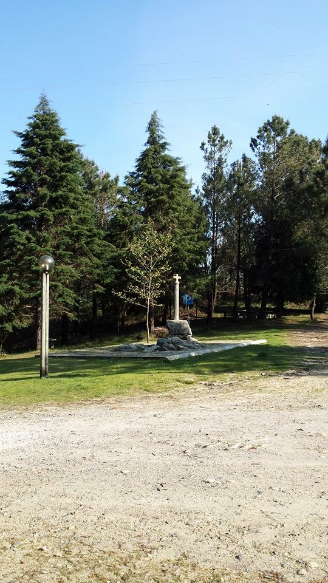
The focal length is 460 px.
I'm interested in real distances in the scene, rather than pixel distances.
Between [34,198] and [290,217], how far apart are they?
17.9 metres

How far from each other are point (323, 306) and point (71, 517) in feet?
140

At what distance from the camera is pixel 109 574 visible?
262 centimetres

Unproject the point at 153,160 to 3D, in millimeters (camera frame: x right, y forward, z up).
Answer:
(-748, 32594, 9210)

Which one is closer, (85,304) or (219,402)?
(219,402)

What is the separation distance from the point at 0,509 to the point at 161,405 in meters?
4.19

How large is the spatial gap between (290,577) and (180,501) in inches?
45.3

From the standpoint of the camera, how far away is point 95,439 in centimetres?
539

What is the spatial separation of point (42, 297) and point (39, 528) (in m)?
8.09

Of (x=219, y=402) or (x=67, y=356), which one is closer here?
(x=219, y=402)

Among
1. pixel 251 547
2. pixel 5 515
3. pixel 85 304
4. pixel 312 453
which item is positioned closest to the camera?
pixel 251 547

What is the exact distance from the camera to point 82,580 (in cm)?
258

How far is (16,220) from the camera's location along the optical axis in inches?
1027

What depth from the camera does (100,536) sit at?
10.0 feet

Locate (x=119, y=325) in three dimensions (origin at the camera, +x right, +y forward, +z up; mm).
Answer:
(-3518, 36500, -2656)

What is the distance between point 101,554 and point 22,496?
1.18 m

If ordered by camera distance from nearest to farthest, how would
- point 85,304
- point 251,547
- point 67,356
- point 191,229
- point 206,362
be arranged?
point 251,547 < point 206,362 < point 67,356 < point 191,229 < point 85,304

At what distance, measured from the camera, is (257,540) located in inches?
116

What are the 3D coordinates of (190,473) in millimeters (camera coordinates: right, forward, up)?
(236, 4145, -1633)

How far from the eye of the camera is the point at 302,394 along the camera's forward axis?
8211 millimetres

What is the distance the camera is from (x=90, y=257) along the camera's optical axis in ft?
96.5

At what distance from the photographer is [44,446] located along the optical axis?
5.15 m

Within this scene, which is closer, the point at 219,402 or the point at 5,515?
the point at 5,515
